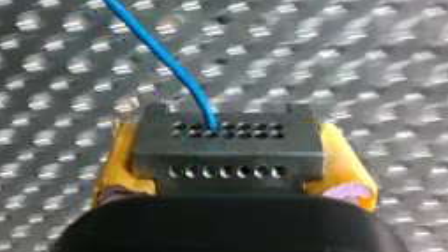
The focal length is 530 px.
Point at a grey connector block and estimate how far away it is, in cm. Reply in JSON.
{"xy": [254, 157], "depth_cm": 12.1}
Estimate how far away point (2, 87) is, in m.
0.245
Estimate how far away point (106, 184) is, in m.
0.122
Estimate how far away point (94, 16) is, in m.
0.228
